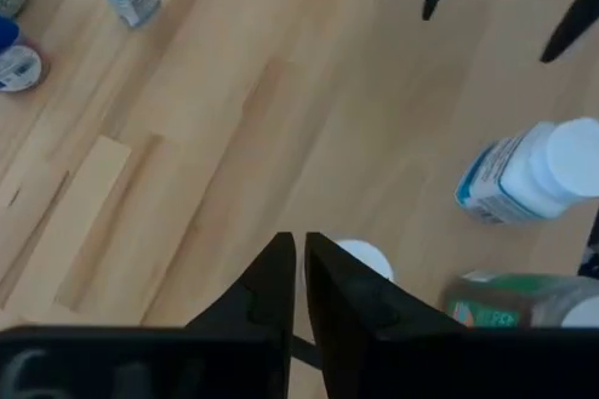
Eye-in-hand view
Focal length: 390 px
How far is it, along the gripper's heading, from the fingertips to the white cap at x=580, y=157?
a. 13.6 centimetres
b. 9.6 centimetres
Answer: b.
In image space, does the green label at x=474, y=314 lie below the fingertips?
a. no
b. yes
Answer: b.
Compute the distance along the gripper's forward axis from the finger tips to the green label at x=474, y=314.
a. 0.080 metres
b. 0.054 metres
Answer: a.
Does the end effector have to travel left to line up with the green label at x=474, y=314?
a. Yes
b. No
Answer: b.
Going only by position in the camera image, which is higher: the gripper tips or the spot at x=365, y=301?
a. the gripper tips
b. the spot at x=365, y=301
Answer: a.
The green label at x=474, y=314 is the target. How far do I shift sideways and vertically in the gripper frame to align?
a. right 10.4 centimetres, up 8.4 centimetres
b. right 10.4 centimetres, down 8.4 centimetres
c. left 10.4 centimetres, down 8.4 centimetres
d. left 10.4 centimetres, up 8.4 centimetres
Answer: b.
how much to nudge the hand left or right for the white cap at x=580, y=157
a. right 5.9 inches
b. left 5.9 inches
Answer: a.
